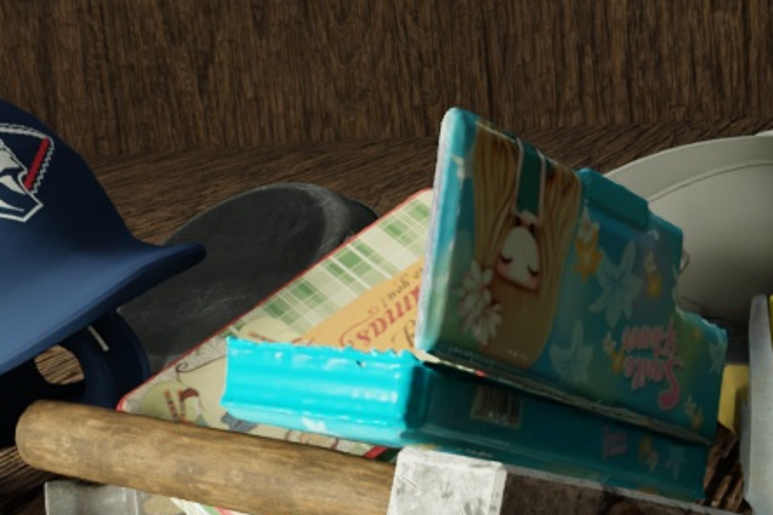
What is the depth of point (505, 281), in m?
0.60
